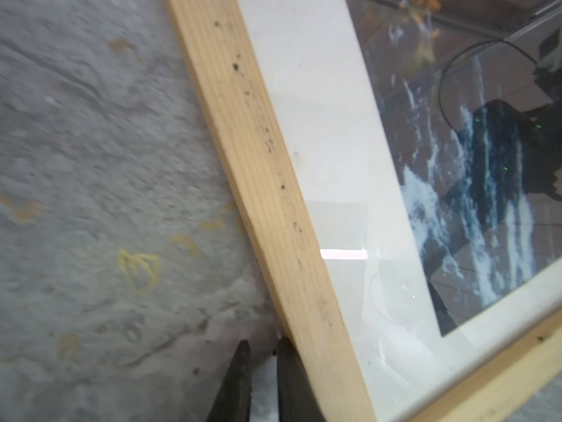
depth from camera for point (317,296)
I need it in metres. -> 0.094 metres.
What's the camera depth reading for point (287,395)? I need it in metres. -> 0.066 metres.
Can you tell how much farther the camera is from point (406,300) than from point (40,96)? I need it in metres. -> 0.039 metres.
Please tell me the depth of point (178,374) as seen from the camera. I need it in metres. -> 0.088 metres.
